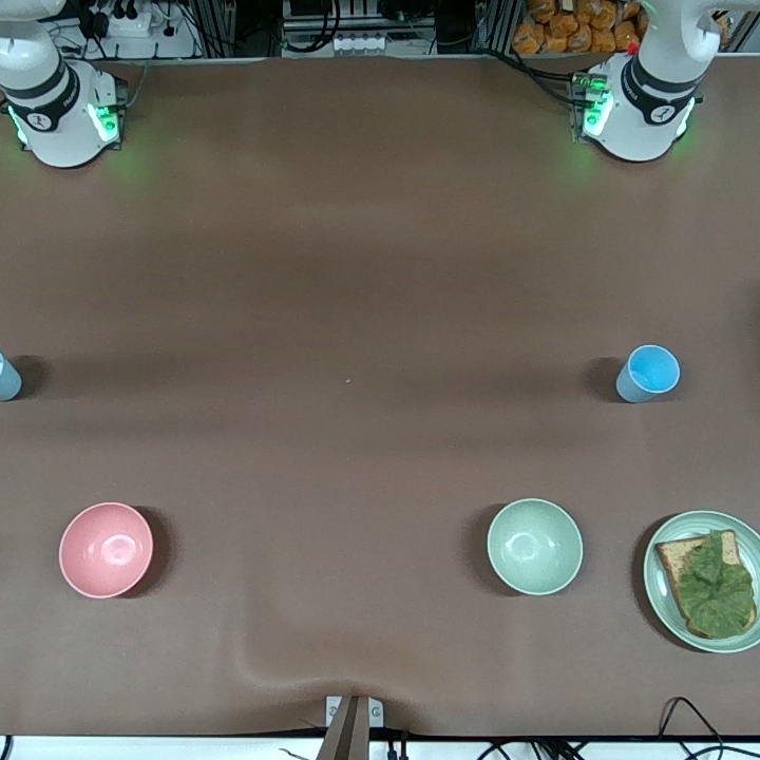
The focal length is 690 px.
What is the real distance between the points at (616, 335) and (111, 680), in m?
0.947
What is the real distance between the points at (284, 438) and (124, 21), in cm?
183.0
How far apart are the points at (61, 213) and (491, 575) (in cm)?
96.5
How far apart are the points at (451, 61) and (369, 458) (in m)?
0.804
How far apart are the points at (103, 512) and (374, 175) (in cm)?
73.2
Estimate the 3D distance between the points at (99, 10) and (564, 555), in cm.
223.6
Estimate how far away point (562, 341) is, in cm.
114.1
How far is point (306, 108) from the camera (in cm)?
130.2
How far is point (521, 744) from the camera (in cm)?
94.1
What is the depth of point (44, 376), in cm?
114.2
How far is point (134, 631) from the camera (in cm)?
100.1
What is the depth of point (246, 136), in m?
1.285
